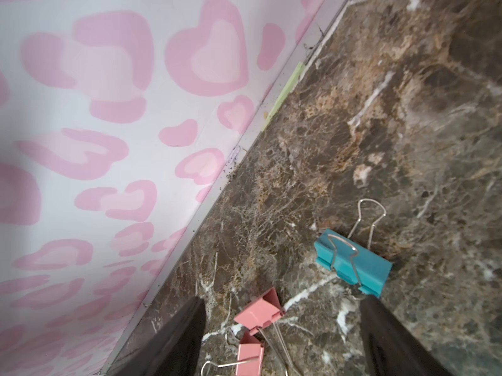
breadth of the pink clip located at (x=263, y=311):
0.030 metres
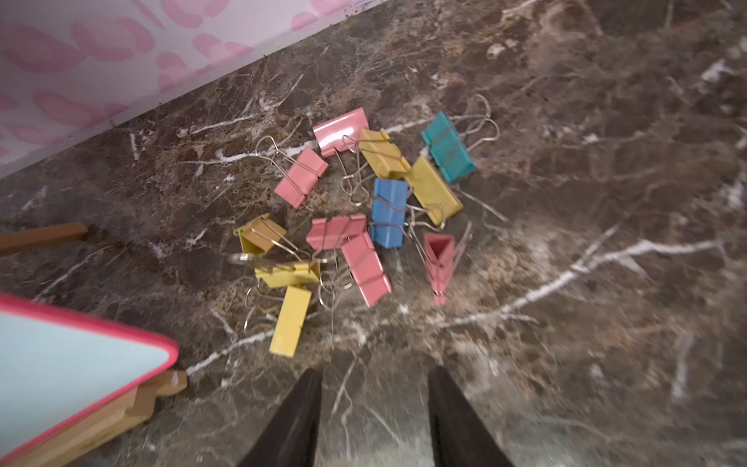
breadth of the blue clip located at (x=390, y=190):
0.028 metres
